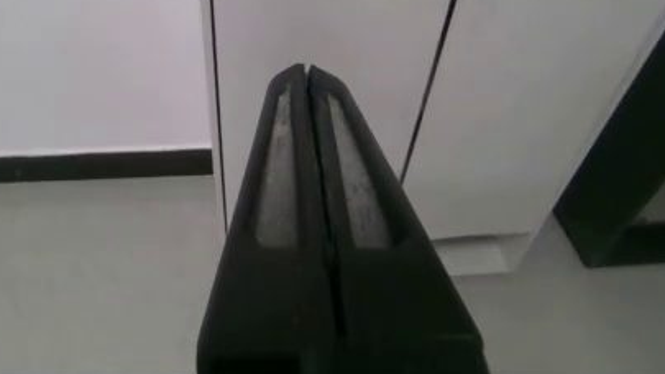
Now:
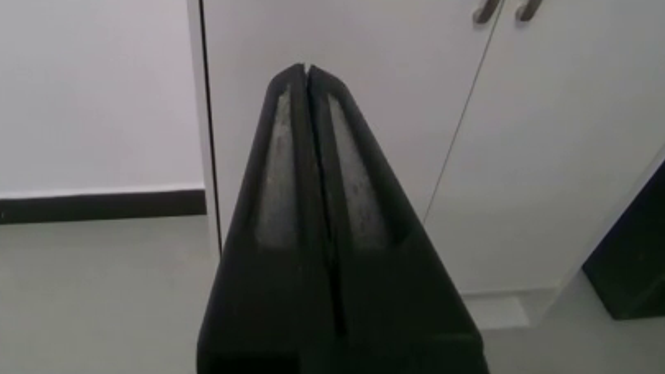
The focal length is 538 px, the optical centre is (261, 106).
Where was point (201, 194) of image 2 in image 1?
[208, 154]
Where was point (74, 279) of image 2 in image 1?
[88, 229]
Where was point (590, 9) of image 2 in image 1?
out of view
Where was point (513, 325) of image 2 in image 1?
[493, 271]
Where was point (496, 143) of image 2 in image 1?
[467, 83]
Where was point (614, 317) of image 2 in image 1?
[586, 264]
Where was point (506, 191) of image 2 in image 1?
[479, 131]
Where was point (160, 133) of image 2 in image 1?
[168, 93]
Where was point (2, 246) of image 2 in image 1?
[20, 200]
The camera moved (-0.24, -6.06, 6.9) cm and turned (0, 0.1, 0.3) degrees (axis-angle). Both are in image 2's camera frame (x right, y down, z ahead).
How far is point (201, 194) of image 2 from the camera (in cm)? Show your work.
In image 1: (208, 154)
Lens distortion: small
Without the rotation = (208, 154) rotated by (0, -0.1, -0.3) degrees = (207, 154)
Parallax in y = 154 - 194 = -40 px
Pixels from centre = 154 - 106 = 48 px
Depth = (focal length * move down - pixels from centre * move ahead) / parallax = (538 * (-6.06) - 48 * 6.9) / (-40) = (-3260.28 - 331.2) / (-40) = -3591.48 / (-40) = 89.8 cm
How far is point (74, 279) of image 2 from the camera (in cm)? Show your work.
In image 1: (88, 229)
Lens distortion: small
Without the rotation = (88, 229) rotated by (0, -0.1, -0.3) degrees = (88, 230)
Parallax in y = 230 - 279 = -49 px
Pixels from centre = 230 - 106 = 124 px
Depth = (focal length * move down - pixels from centre * move ahead) / parallax = (538 * (-6.06) - 124 * 6.9) / (-49) = (-3260.28 - 855.6) / (-49) = -4115.88 / (-49) = 84.0 cm
